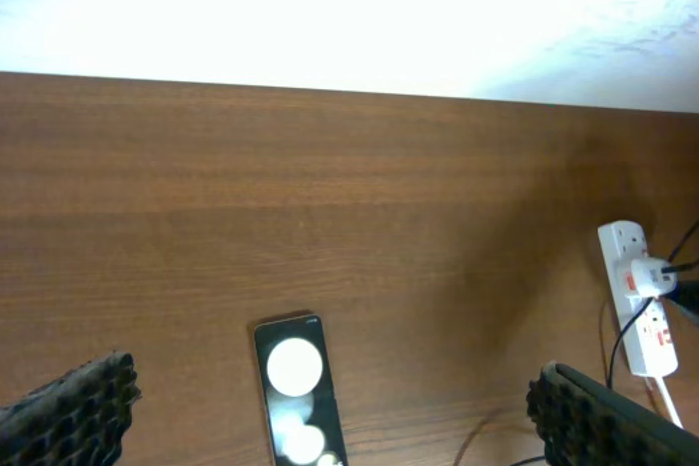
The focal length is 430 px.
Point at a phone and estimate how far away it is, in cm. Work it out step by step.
Location: (302, 414)
Edge pixels: (265, 403), (333, 390)
Size in the image = sqrt((333 - 265)^2 + (403 - 390)^2) = 69 px
Actual size: about 6.9 cm
Depth = focal length * actual size / size in the image = 430 * 6.9 / 69 = 43.0 cm
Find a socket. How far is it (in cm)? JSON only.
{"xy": [649, 342], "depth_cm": 55.9}
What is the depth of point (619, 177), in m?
0.655
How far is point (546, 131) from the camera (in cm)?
63.1
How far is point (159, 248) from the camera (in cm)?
42.9
